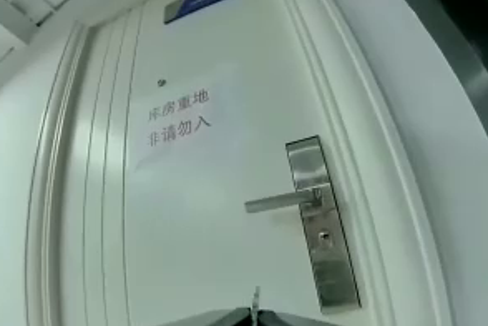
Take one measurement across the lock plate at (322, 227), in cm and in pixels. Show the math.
Real span ≈ 32.7 cm
Opposite edges: (304, 141), (341, 308)
Apparent span = √((341 - 304)² + (308 - 141)²) = 171 px
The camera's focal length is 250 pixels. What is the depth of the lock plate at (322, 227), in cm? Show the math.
Distance from the camera = focal length × real span / apparent span = 250 × 32.7 / 171 = 47.8 cm
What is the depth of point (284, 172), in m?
0.505
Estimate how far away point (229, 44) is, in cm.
64.1
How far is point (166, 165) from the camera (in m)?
0.592
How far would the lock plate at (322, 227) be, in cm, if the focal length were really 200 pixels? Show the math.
Distance from the camera = focal length × real span / apparent span = 200 × 32.7 / 171 = 38.2 cm
